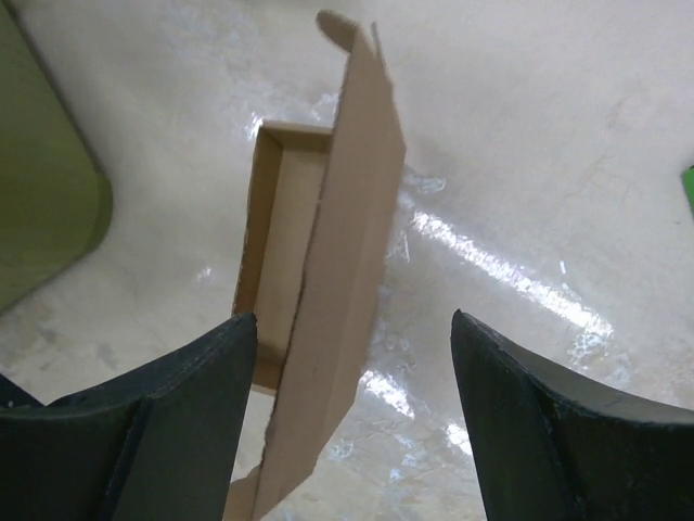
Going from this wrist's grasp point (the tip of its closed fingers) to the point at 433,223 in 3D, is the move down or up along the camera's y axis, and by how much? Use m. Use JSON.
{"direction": "up", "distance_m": 0.051}

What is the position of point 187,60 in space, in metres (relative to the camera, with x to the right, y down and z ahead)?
(-0.139, -0.171, 0.350)

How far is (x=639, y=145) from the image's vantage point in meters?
0.30

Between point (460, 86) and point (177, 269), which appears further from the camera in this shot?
point (177, 269)

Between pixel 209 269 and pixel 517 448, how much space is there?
0.30m

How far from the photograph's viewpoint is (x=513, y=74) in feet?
1.03

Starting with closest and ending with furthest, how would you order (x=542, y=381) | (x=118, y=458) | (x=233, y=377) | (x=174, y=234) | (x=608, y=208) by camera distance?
(x=118, y=458), (x=542, y=381), (x=233, y=377), (x=608, y=208), (x=174, y=234)

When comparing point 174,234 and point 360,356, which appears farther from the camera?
point 174,234

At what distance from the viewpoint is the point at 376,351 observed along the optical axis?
329 mm

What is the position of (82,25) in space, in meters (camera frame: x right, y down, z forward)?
(-0.235, -0.208, 0.362)

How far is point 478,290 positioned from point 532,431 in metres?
0.25

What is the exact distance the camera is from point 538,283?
12.32 inches

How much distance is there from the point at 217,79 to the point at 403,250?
0.21 meters

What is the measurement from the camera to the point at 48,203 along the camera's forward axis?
28.1 centimetres

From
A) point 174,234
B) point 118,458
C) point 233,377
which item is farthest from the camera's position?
point 174,234

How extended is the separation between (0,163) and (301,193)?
188 mm

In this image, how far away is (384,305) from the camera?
1.077ft

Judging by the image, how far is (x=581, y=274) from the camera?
30.9 cm

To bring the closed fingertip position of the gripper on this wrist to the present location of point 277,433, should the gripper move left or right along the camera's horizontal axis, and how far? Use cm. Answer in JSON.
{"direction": "left", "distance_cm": 2.7}

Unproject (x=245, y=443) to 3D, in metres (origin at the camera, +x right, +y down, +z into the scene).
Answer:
(-0.090, 0.144, 0.346)

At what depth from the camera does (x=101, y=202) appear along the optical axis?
338 millimetres

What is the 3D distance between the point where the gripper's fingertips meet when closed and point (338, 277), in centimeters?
3.8

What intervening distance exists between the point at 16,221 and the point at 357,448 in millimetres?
282

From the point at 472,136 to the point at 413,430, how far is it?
0.23m

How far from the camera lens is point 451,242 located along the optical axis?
1.055 ft

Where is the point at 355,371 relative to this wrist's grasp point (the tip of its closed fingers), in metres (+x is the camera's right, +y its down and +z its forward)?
(0.001, 0.055, 0.149)

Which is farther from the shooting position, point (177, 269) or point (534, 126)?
point (177, 269)
